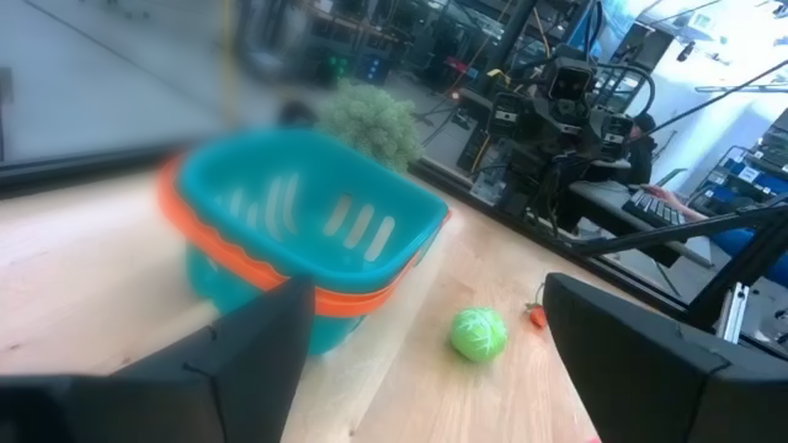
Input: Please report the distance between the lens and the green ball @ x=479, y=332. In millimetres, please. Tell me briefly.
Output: Roughly 340 mm.
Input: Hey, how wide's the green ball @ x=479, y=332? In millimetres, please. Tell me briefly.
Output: Best guess: 51 mm.
